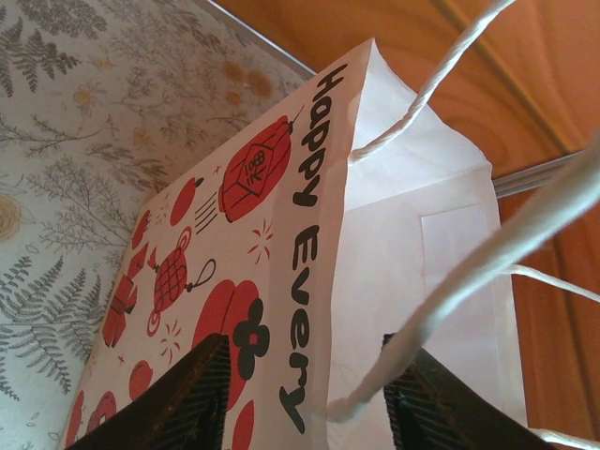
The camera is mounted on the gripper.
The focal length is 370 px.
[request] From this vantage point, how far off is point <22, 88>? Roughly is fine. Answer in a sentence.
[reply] That's 0.30 metres.
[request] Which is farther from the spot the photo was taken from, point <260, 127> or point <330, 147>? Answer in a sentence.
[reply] It's point <260, 127>.
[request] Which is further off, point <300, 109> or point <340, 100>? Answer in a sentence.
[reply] It's point <300, 109>.
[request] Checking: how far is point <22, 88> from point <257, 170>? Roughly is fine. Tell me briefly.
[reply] roughly 0.25 metres
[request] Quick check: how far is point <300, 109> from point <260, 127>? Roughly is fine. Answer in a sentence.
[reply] It comes to 0.04 metres.
